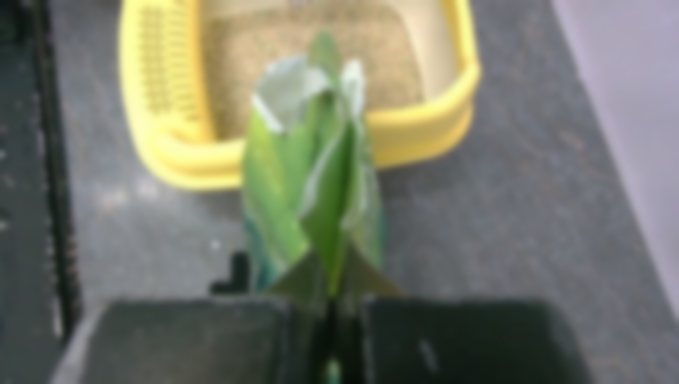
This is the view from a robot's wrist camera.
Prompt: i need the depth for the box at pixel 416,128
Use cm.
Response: 31.9 centimeters

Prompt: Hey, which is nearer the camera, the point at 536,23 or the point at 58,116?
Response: The point at 58,116

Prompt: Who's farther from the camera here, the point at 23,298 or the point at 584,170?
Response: The point at 584,170

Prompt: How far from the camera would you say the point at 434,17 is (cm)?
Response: 41.4 centimeters

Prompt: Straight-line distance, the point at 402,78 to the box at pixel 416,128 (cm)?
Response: 17.0 centimeters

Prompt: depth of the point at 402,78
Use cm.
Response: 46.1 centimeters

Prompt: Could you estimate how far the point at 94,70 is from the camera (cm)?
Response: 43.1 centimeters

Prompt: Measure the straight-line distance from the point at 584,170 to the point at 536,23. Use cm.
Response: 23.3 centimeters

